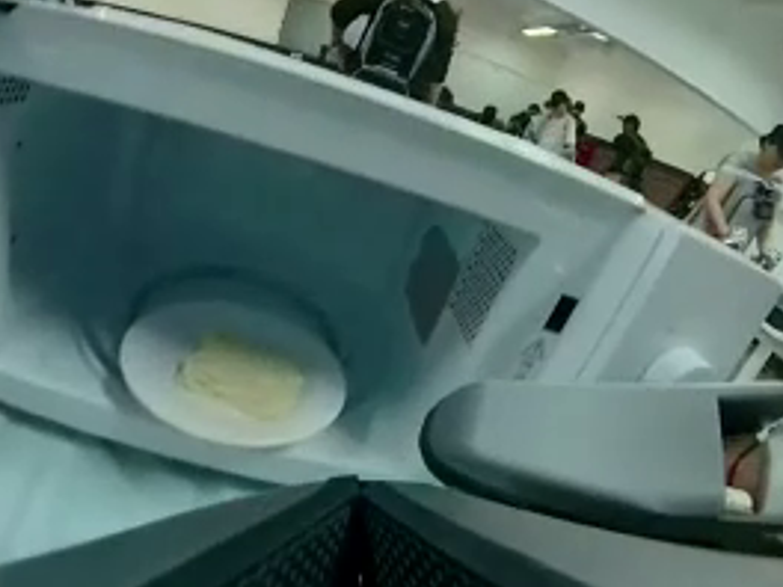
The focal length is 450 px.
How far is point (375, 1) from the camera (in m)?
2.09
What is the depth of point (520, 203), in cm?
19.8
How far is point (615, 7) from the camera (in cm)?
334.6
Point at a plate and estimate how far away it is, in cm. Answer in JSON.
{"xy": [179, 318], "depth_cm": 31.2}
